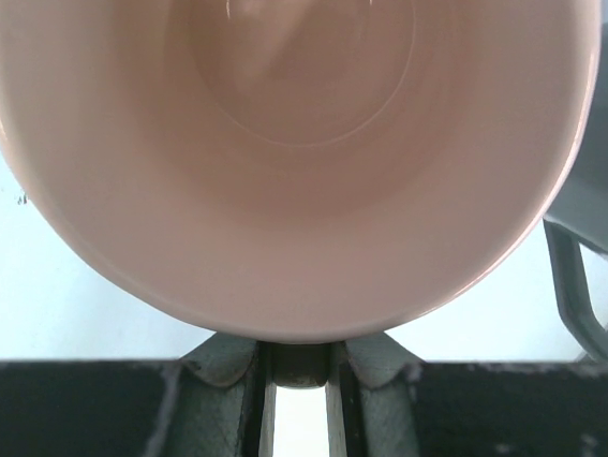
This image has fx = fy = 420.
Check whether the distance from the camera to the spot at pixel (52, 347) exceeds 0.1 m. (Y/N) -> Y
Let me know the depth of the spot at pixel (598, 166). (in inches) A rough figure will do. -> Around 5 in.
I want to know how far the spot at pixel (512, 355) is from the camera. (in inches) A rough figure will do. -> The depth is 10 in.
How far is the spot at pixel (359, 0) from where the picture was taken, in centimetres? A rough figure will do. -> Somewhere near 13 cm.
